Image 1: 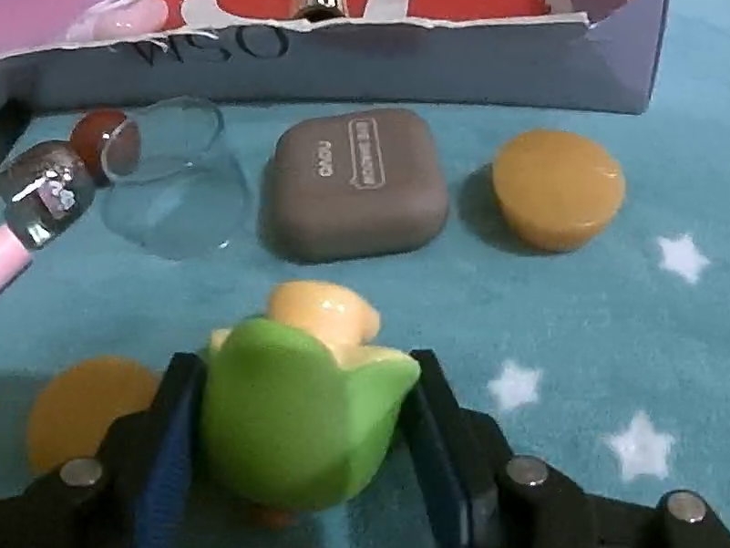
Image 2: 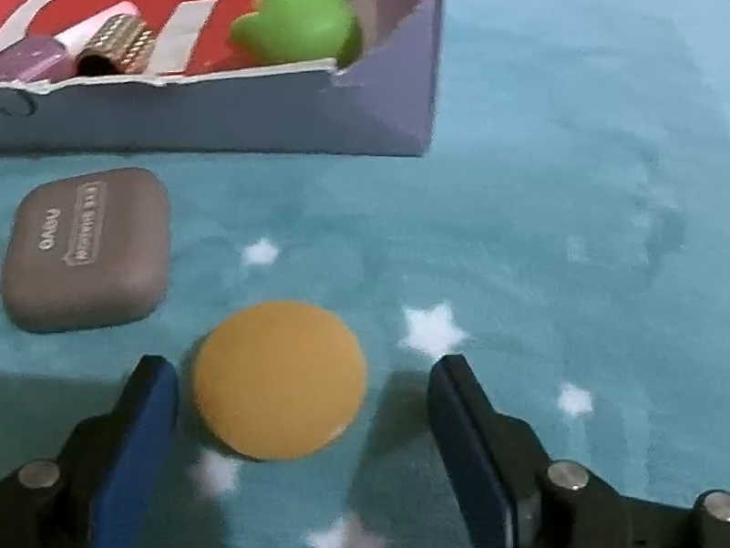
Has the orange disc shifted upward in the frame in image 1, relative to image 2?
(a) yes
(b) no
(a)
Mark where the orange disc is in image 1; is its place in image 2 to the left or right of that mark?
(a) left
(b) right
(a)
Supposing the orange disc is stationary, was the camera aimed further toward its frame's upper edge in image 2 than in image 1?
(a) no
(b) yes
(b)
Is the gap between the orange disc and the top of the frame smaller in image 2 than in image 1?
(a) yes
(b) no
(b)
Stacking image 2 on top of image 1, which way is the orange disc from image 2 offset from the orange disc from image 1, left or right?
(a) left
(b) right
(a)
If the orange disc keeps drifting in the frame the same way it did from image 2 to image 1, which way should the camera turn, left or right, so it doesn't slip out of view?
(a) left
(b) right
(b)
